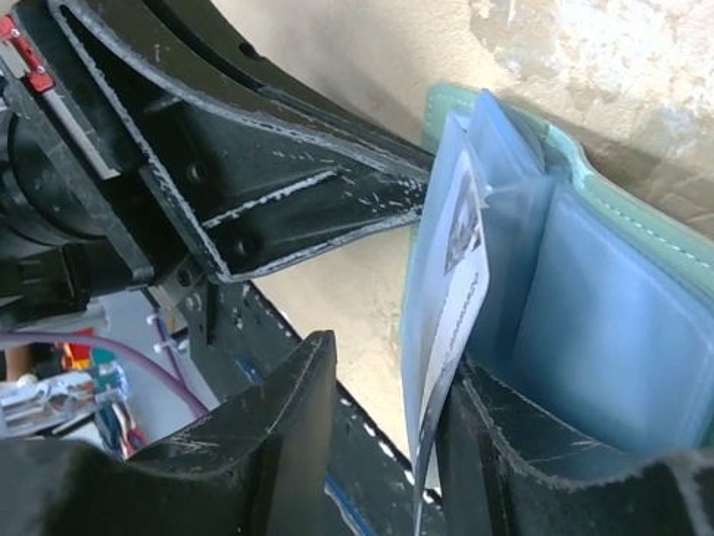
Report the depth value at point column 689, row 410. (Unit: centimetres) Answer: I'd estimate 10.6 cm.
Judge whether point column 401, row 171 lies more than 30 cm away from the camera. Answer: No
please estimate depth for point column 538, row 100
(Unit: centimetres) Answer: Roughly 15.9 cm.
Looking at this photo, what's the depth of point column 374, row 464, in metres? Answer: About 0.277 m from the camera.
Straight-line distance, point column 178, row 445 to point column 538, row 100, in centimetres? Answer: Somewhere around 13.1 cm.
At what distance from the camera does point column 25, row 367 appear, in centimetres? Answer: Roughly 161.7 cm.
